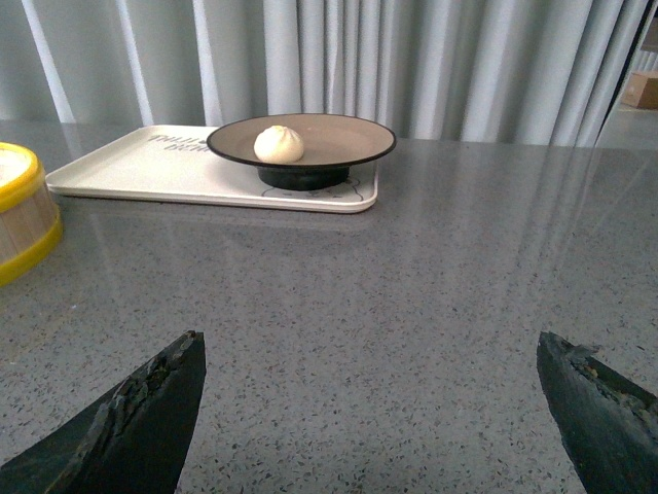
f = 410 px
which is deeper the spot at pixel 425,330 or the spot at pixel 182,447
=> spot at pixel 425,330
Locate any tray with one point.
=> 155,164
